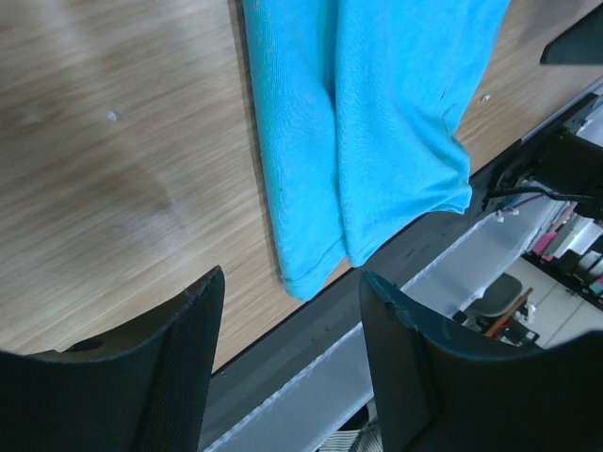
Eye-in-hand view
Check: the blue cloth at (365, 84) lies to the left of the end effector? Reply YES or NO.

NO.

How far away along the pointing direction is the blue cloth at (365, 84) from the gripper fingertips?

0.062m.

